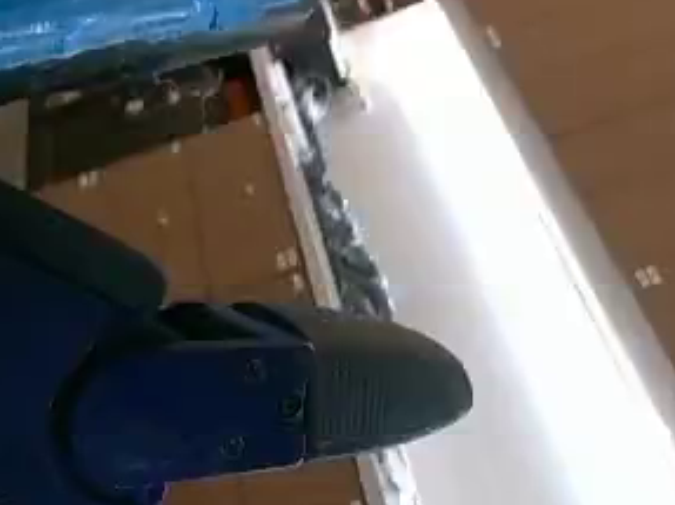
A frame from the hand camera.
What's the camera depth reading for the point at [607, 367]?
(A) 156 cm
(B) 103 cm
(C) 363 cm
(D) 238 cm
D
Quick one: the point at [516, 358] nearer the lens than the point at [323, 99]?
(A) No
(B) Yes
B
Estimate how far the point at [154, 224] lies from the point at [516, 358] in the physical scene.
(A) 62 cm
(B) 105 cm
B
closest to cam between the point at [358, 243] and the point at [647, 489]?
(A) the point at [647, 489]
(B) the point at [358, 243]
A
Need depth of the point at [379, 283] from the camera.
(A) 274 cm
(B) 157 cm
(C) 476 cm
A
